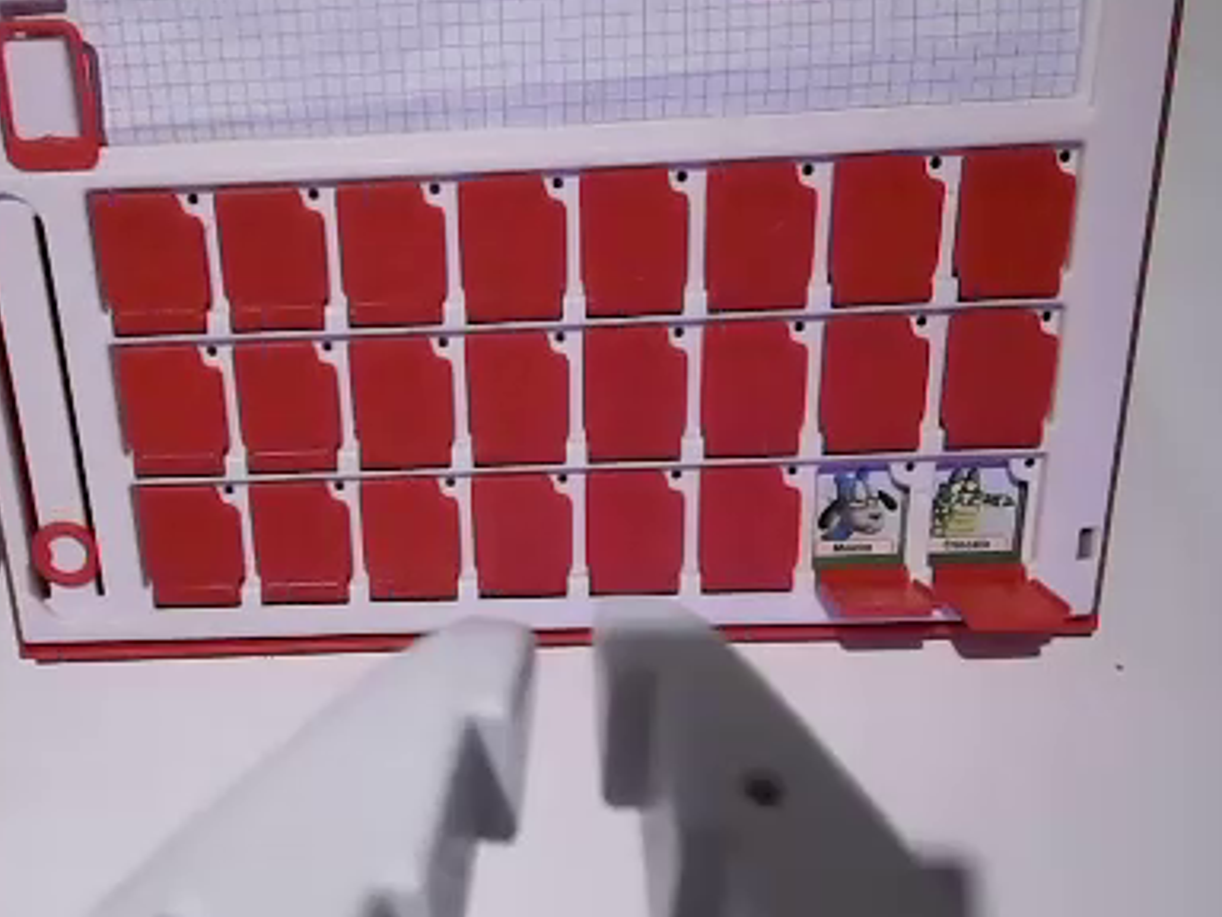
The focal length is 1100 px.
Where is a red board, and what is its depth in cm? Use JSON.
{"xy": [141, 230], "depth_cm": 28.2}
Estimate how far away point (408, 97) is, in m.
0.271
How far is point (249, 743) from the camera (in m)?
0.315
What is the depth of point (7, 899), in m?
0.299
